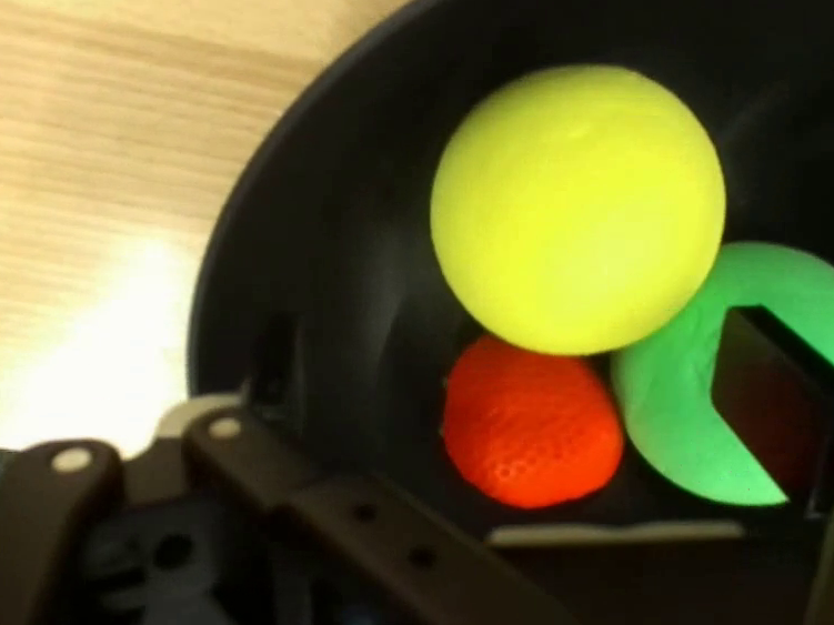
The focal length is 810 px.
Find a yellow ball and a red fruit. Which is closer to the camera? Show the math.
Yellow ball: at (578, 209), depth ≈ 14.5 cm
Red fruit: at (529, 425), depth ≈ 18.7 cm
Comparison: 14.5 < 18.7
Answer: yellow ball
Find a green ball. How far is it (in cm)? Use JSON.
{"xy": [672, 380], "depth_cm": 17.8}
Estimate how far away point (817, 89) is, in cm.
17.0
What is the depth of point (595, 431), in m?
0.189
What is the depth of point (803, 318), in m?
0.169
